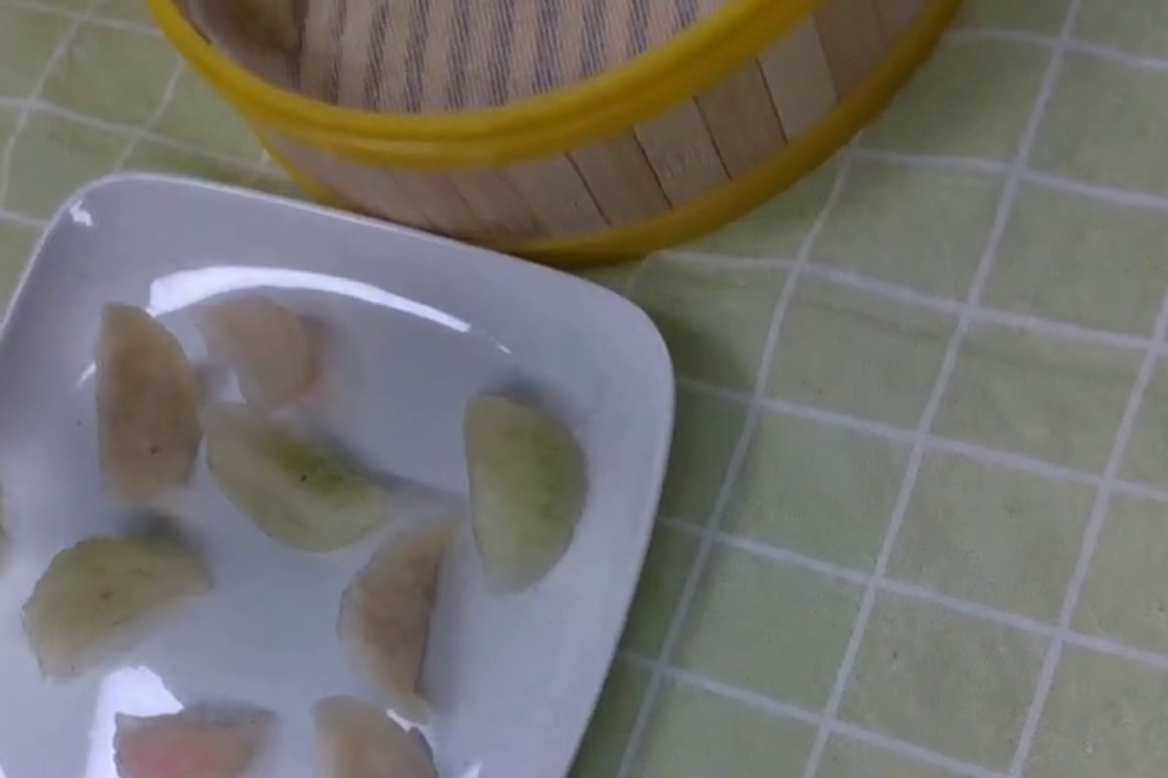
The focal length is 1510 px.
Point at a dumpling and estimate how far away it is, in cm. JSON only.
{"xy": [519, 442], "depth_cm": 42.5}
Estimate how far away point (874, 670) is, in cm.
39.6
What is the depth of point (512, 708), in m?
0.420
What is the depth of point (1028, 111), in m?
0.422
